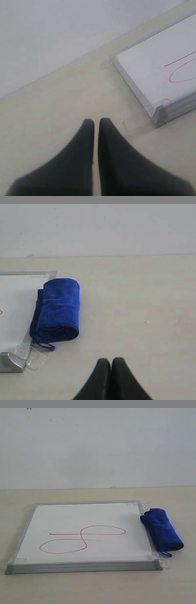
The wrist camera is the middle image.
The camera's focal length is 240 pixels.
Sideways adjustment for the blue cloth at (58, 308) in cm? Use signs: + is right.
-8.8

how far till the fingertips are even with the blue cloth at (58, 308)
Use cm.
27.7

